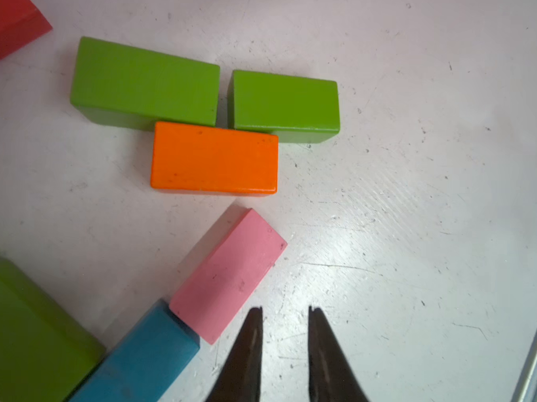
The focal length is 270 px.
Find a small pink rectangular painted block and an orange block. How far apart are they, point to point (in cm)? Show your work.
Small pink rectangular painted block: pixel (209, 300), depth ≈ 13.2 cm
Orange block: pixel (203, 160), depth ≈ 12.6 cm
Gap across the image ≈ 6.5 cm
Depth gap = 13.2 - 12.6 = 0.6 cm
Distance = sqrt(gap across the image^2 + depth gap^2) = sqrt(6.5^2 + 0.6^2) = 6.5 cm
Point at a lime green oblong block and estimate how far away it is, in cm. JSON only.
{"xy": [135, 87], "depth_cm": 11.9}
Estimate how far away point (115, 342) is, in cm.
13.0
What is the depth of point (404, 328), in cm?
18.1
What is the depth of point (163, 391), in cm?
12.1
